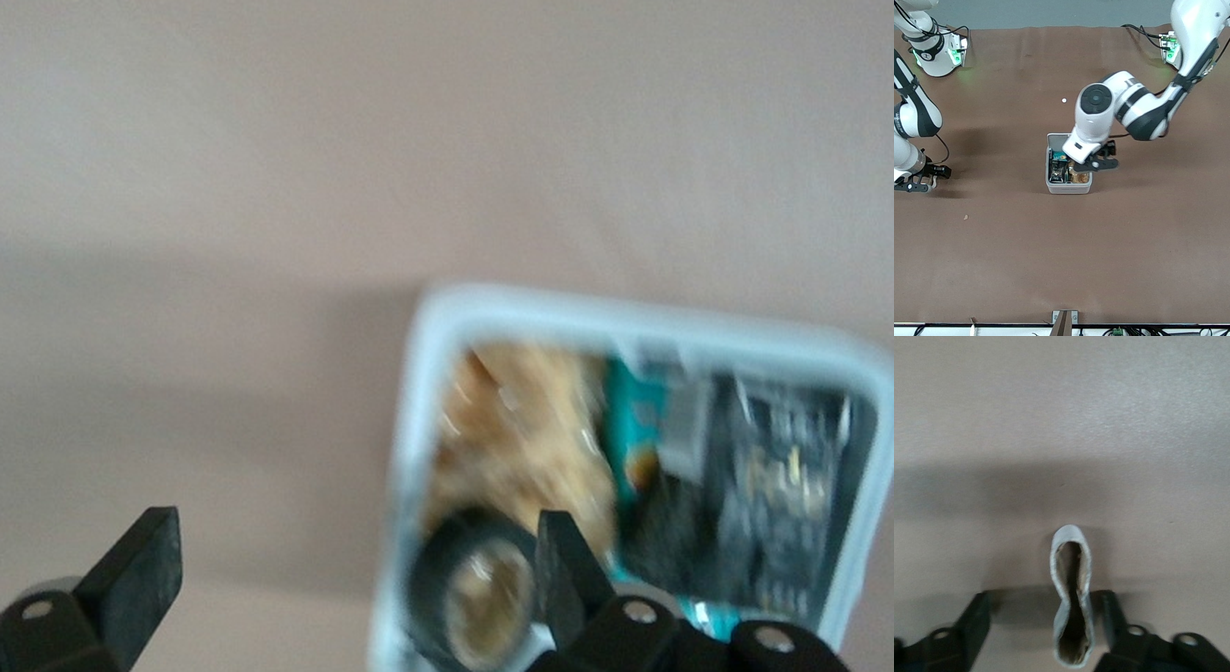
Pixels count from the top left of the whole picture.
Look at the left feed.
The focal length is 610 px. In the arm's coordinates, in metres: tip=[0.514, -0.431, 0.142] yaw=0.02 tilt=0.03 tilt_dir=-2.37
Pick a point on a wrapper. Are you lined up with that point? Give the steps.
Wrapper: pixel (769, 470)
Where the gripper would land: (384, 409)
Error right in the image: about 0.117 m
Error up in the image: about 0.015 m (as if seen from straight overhead; perspective puts the point's pixel below the landing spot)
Image right, in the arm's axes = (cos(yaw), sin(yaw)) = (cos(0.02), sin(0.02)) = (1.000, 0.020)
Image up, in the arm's axes = (-sin(yaw), cos(yaw)) = (-0.020, 1.000)
Move = error right * image right + error up * image up = 0.117 * (1.000, 0.020) + 0.015 * (-0.020, 1.000) = (0.117, 0.017) m
Target = tip + move = (0.514, -0.431) + (0.117, 0.017) = (0.631, -0.414) m
Length of the move = sqrt(0.117^2 + 0.017^2) = 0.118 m
Lined up (within 0.02 m)? 0.118 >= 0.02, so no
